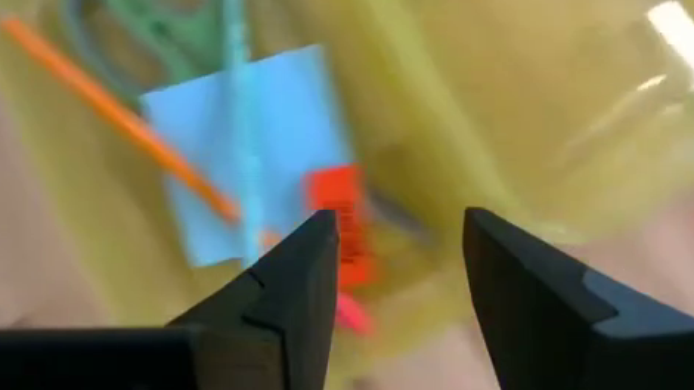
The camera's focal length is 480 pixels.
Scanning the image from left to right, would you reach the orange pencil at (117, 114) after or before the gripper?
before

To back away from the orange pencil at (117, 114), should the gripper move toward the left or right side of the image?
right

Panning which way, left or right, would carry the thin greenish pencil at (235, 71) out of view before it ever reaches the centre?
right

